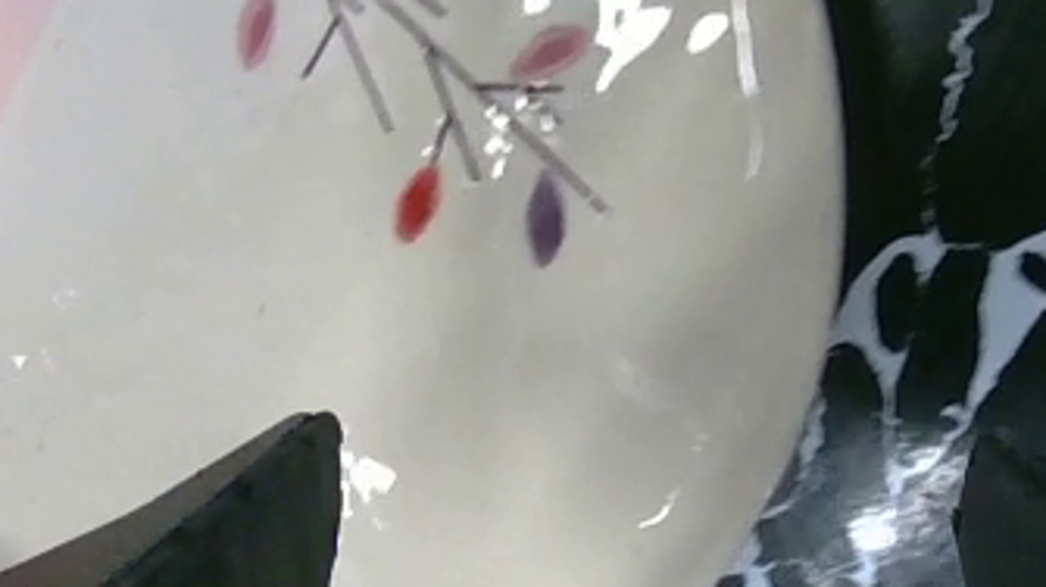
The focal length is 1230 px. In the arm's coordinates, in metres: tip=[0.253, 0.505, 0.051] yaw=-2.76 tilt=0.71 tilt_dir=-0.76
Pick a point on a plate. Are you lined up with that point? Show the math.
Plate: pixel (316, 32)
Where the gripper would land if lowered vertically: (705, 387)
Offset right in the image ≈ -0.061 m
Offset up in the image ≈ 0.050 m
Image right, in the arm's axes = (cos(yaw), sin(yaw)) = (cos(-2.76), sin(-2.76)) = (-0.928, -0.372)
Image up, in the arm's axes = (-sin(yaw), cos(yaw)) = (0.372, -0.928)
Move = offset right * image right + offset up * image up = -0.061 * (-0.928, -0.372) + 0.050 * (0.372, -0.928) = (0.075, -0.024) m
Target = tip + move = (0.253, 0.505) + (0.075, -0.024) = (0.328, 0.481) m
Distance to move = sqrt(0.075^2 + (-0.024)^2) = 0.079 m
Lined up (within 0.02 m)? 0.079 >= 0.02, so no
